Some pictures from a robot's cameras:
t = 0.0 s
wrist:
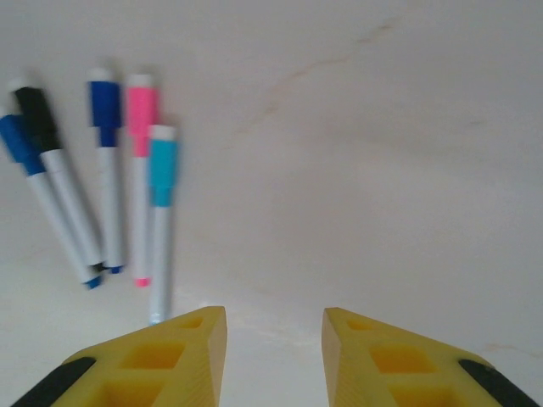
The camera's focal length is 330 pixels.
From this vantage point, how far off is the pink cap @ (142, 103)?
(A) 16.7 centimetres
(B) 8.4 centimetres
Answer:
(A) 16.7 centimetres
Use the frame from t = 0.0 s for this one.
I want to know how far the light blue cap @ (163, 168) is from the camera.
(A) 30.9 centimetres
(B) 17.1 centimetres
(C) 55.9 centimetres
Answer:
(B) 17.1 centimetres
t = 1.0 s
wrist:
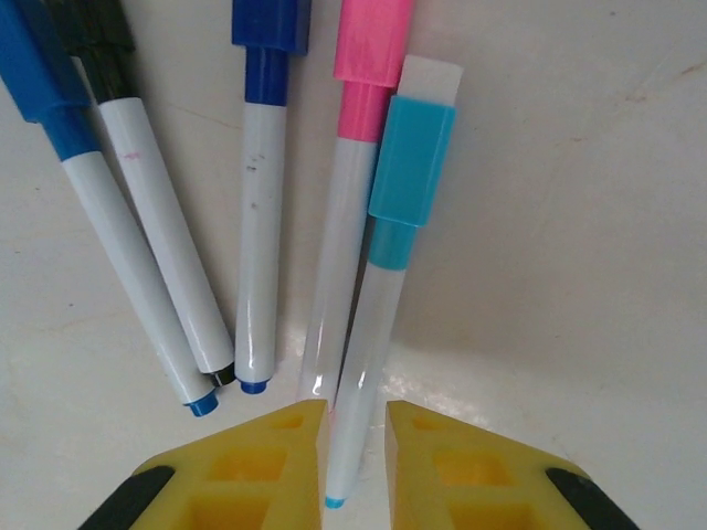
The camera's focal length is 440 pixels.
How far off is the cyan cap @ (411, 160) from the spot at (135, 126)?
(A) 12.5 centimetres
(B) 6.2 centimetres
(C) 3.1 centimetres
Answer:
(B) 6.2 centimetres
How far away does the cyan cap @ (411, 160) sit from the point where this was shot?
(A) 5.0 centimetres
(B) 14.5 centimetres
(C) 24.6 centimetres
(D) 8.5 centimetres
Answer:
(D) 8.5 centimetres
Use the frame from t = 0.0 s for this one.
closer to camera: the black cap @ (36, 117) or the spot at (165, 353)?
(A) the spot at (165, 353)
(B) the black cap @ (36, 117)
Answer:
(A) the spot at (165, 353)
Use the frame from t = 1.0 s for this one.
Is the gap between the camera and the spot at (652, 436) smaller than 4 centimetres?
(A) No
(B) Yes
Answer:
(A) No
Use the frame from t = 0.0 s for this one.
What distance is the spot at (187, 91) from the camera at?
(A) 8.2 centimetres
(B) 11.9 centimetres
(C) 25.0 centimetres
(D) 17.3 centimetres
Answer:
(D) 17.3 centimetres
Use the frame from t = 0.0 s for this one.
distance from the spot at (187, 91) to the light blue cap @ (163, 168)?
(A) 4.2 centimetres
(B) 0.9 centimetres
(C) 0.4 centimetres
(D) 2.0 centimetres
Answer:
(A) 4.2 centimetres
